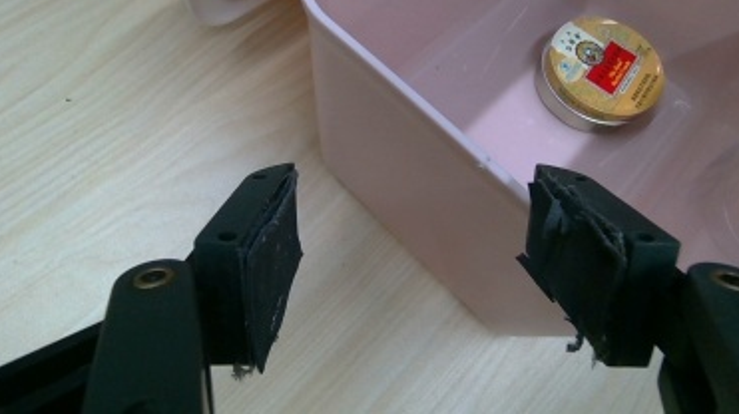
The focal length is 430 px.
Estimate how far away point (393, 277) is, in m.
0.223
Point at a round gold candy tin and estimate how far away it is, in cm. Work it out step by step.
Location: (600, 74)
Edges: (556, 33), (639, 116)
Apparent span = sqrt((639 - 556)^2 + (116 - 33)^2) = 117 px
Physical span: about 6.8 cm
Depth = focal length * physical span / apparent span = 430 * 6.8 / 117 = 25.0 cm
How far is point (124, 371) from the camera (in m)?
0.051
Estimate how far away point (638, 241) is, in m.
0.068
